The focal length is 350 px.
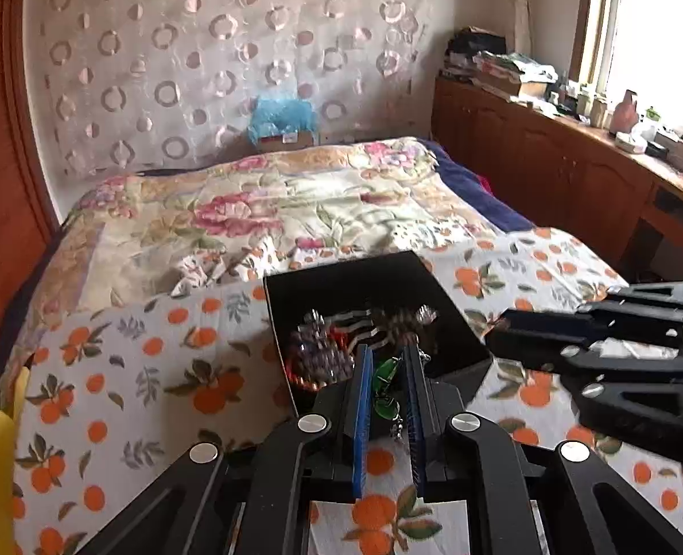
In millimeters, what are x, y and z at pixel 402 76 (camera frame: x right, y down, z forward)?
(334, -1202, 1840)

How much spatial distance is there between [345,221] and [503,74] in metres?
1.242

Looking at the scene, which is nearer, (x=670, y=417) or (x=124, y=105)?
(x=670, y=417)

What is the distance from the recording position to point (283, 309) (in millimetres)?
281

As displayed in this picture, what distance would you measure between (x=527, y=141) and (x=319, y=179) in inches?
40.04

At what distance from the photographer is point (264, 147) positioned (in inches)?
67.39

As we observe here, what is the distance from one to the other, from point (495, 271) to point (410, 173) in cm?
96.5

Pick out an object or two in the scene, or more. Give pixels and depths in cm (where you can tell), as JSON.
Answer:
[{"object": "green-stone pendant", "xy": [387, 382]}, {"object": "cluttered wooden cabinet", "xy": [561, 147], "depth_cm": 122.3}, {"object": "black open box", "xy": [446, 336], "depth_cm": 25.3}]

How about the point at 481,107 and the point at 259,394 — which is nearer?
the point at 259,394

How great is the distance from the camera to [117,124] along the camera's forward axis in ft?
5.031

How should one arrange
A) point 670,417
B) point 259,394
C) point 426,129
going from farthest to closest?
1. point 426,129
2. point 259,394
3. point 670,417

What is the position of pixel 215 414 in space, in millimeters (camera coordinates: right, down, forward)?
(-96, 101, 238)

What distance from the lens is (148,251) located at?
87.5cm

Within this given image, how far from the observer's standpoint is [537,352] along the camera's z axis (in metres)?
0.144

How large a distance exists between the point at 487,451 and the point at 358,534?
161 mm

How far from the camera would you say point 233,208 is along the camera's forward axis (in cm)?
104.6

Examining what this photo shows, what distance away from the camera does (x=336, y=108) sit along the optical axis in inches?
74.91

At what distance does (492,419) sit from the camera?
23.1cm
